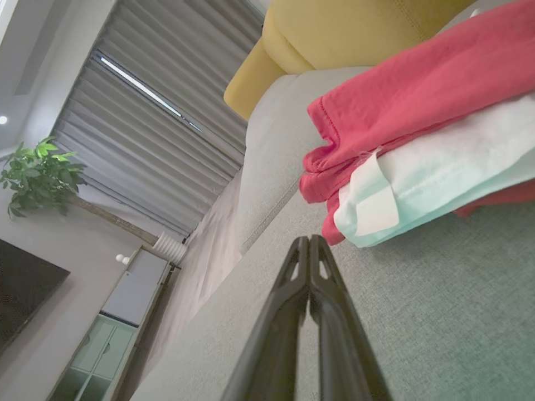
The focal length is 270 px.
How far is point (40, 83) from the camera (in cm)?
290.9
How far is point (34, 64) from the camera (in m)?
2.666
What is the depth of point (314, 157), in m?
0.216
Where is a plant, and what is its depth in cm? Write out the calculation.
Position in the image: (40, 175)
Edge pixels: (38, 142), (42, 209)
Apparent span = √((42 - 38)² + (209 - 142)²) = 67 px
Actual span ≈ 68.1 cm
Distance = focal length · actual span / apparent span = 270 · 68.1 / 67 = 274.4 cm
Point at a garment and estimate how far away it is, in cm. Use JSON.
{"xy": [451, 94], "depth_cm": 14.4}
